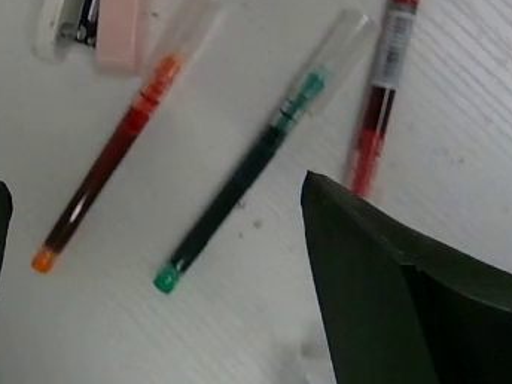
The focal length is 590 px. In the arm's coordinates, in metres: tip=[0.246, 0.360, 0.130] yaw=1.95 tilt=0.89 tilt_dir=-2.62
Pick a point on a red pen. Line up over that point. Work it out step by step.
Red pen: at (121, 140)
Where the gripper would land: (204, 159)
Gap right in the picture ≈ -0.034 m
Gap up in the picture ≈ 0.008 m
Picture right, in the arm's axes = (cos(yaw), sin(yaw)) = (cos(1.95), sin(1.95)) = (-0.370, 0.929)
Picture up, in the arm's axes = (-sin(yaw), cos(yaw)) = (-0.929, -0.370)
Move = gap right × picture right + gap up × picture up = -0.034 × (-0.370, 0.929) + 0.008 × (-0.929, -0.370) = (0.005, -0.035) m
Target = tip + move = (0.246, 0.360) + (0.005, -0.035) = (0.251, 0.325) m
Distance to move = √(0.005² + (-0.035)²) = 0.035 m
Lined up to begin with (within 0.02 m)? 0.035 ≥ 0.02, so no
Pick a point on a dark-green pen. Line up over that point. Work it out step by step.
Dark-green pen: at (255, 155)
Where the gripper would land: (204, 159)
Gap right in the picture ≈ 0.022 m
Gap up in the picture ≈ 0.002 m
Picture right, in the arm's axes = (cos(yaw), sin(yaw)) = (cos(1.95), sin(1.95)) = (-0.370, 0.929)
Picture up, in the arm's axes = (-sin(yaw), cos(yaw)) = (-0.929, -0.370)
Move = gap right × picture right + gap up × picture up = 0.022 × (-0.370, 0.929) + 0.002 × (-0.929, -0.370) = (-0.010, 0.020) m
Target = tip + move = (0.246, 0.360) + (-0.010, 0.020) = (0.236, 0.380) m
Distance to move = √((-0.010)² + 0.020²) = 0.022 m
Lined up to begin with (within 0.02 m)? 0.022 ≥ 0.02, so no
